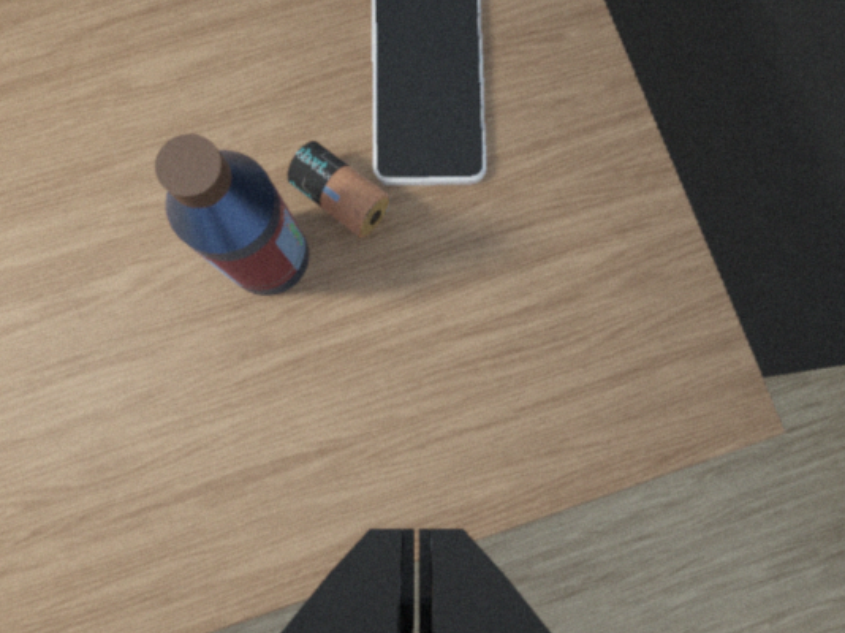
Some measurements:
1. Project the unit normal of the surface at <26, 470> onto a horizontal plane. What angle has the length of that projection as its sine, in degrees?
0°
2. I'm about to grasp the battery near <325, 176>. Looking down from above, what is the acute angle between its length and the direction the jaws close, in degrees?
38°
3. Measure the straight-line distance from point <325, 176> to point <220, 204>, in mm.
97 mm
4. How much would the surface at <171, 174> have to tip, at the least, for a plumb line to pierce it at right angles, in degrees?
0°
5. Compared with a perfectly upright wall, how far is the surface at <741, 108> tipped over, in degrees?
0°
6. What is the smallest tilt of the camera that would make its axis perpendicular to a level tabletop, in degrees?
13°
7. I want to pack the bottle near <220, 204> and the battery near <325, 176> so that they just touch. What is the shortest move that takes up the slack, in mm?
17 mm
